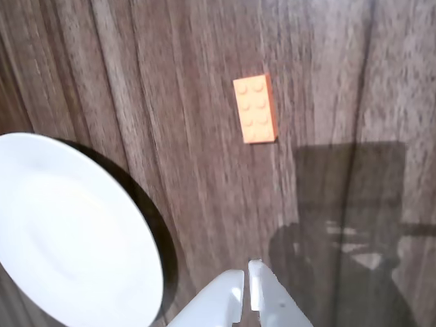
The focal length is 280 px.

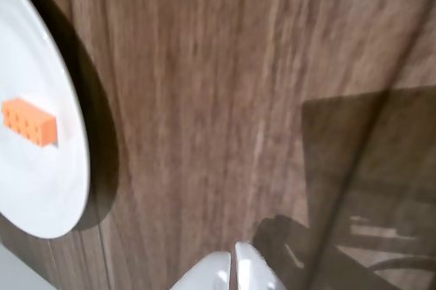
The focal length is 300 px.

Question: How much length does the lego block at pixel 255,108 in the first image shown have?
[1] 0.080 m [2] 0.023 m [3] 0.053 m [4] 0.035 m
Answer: 4

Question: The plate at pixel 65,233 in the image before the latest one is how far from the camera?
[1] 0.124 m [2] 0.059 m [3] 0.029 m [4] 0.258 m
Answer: 4

